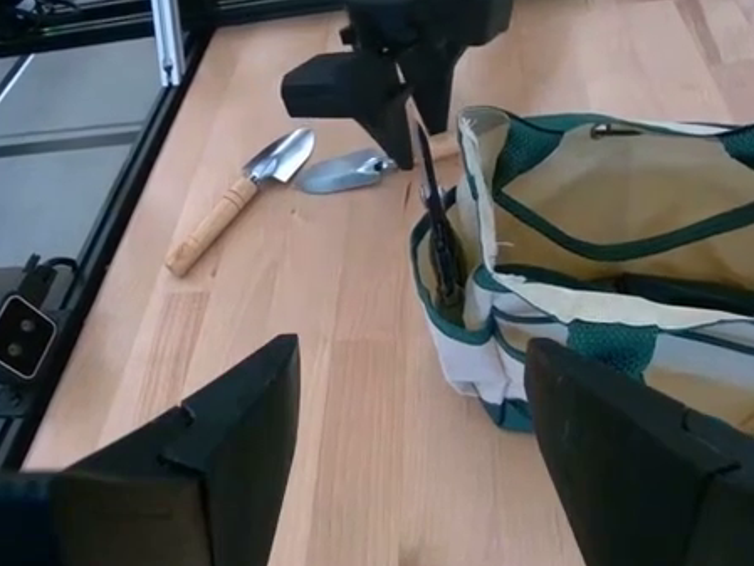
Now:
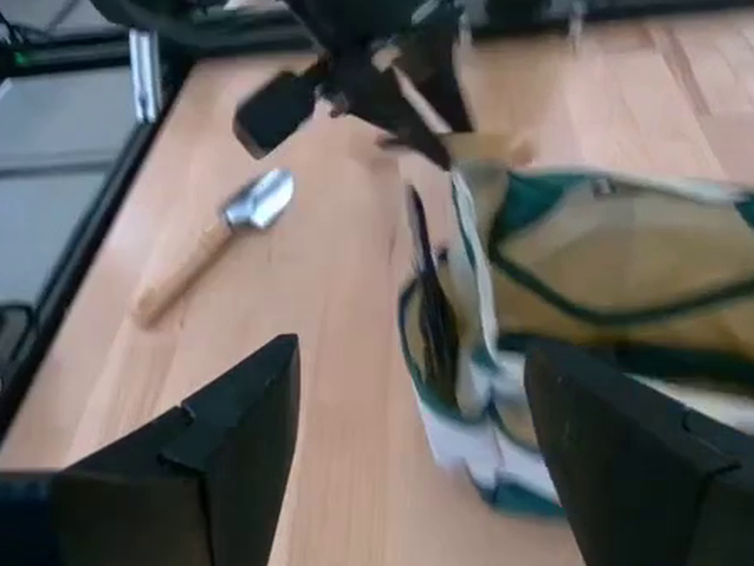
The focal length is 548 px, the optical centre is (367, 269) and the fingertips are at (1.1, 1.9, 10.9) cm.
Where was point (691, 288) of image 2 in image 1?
[681, 221]
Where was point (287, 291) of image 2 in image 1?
[310, 238]
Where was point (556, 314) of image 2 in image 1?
[556, 249]
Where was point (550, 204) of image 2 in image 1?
[550, 146]
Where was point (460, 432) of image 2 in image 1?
[468, 349]
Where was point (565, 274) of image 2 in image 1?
[564, 212]
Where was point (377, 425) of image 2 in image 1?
[395, 356]
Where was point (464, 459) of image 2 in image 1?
[474, 384]
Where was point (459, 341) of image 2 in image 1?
[465, 269]
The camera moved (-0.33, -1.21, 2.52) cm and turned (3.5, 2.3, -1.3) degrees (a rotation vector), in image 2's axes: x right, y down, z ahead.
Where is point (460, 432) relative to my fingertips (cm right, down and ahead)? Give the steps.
Match in image 1: (468, 349)
Lens distortion: small
Without the rotation = (468, 349) rotated by (-3.5, -2.3, 1.3) degrees = (444, 385)
Shift in y = 385 - 432 = -47 px
Pixels from centre = 385 - 269 = 116 px
Depth = (focal length × move down - pixels from centre × move ahead) / shift = (548 × (-1.21) - 116 × 2.52) / (-47) = (-663.08 - 292.32) / (-47) = -955.4 / (-47) = 20.3 cm
Right of the camera = (x - centre x) × depth / focal length = (460 - 367) × 20.3 / 548 = 3.4 cm
Down from the camera = (y - centre y) × depth / focal length = (432 - 269) × 20.3 / 548 = 6.0 cm
From the fingertips = (right, down, depth) - fingertips = (3.4, 6.0, 20.3) - (1.1, 1.9, 10.9) = (2.3, 4.1, 9.4) cm
Would the fingertips close on that exact spot? no
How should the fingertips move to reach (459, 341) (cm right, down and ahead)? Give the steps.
Match in image 1: (465, 269)
Lens distortion: small
Without the rotation = (465, 269) rotated by (-3.5, -2.3, 1.3) degrees = (442, 304)
Shift in y = 304 - 341 = -37 px
Pixels from centre = 304 - 269 = 35 px
Depth = (focal length × move down - pixels from centre × move ahead) / shift = (548 × (-1.21) - 35 × 2.52) / (-37) = (-663.08 - 88.2) / (-37) = -751.28 / (-37) = 20.3 cm
Right of the camera = (x - centre x) × depth / focal length = (459 - 367) × 20.3 / 548 = 3.4 cm
Down from the camera = (y - centre y) × depth / focal length = (341 - 269) × 20.3 / 548 = 2.7 cm
From the fingertips = (right, down, depth) - fingertips = (3.4, 2.7, 20.3) - (1.1, 1.9, 10.9) = (2.3, 0.8, 9.4) cm
Would the fingertips close on that exact spot? no
